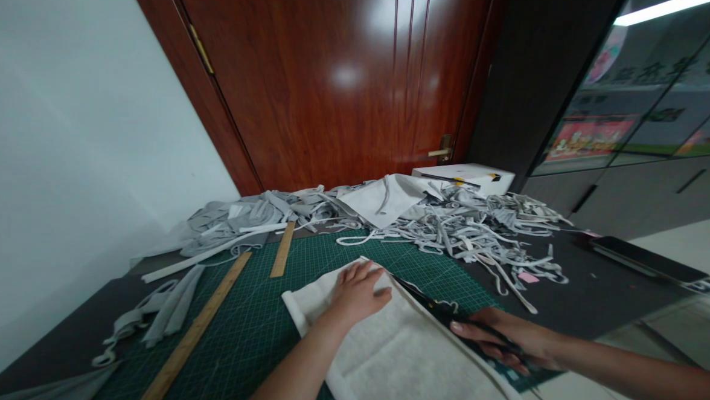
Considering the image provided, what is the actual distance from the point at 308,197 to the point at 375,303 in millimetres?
454

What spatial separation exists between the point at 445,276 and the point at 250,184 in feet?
2.58

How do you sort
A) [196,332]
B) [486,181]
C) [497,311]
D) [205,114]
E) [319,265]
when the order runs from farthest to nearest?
[486,181]
[205,114]
[319,265]
[196,332]
[497,311]

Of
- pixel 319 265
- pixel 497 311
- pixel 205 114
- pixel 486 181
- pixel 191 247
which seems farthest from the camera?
pixel 486 181

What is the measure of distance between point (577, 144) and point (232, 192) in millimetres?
1450

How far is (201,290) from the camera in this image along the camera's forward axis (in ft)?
1.31

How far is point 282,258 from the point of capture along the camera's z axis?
1.541 feet

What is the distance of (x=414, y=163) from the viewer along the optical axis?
2.982 ft

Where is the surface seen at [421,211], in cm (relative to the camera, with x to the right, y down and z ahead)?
(19.8, 4.3, 54.5)

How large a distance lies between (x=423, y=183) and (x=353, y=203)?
22.5 centimetres

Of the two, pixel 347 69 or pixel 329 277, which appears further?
pixel 347 69

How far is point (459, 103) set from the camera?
777mm

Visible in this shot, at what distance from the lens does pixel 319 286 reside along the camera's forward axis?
0.38 meters

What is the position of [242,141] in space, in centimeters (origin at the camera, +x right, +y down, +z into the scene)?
(-39.6, -27.7, 70.8)

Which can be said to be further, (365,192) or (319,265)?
(365,192)

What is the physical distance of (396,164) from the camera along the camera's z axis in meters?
0.89

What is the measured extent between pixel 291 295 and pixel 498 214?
626 mm

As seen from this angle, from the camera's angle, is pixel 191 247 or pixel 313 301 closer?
pixel 313 301

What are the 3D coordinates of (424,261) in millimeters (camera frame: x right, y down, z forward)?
(162, 191, 431)

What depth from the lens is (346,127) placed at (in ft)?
2.49

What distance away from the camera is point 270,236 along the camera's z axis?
1.870 feet

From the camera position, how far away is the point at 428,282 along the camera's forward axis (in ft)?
1.23

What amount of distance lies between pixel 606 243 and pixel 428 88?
0.85 meters
